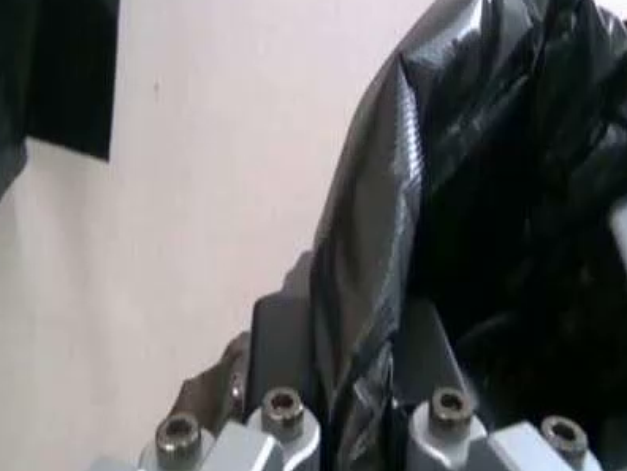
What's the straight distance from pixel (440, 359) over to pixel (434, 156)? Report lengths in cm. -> about 5.2 centimetres
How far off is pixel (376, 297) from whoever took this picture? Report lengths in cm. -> about 10.1 centimetres
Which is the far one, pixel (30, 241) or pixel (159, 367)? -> pixel (159, 367)
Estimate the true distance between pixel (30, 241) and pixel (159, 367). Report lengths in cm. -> about 17.8 centimetres
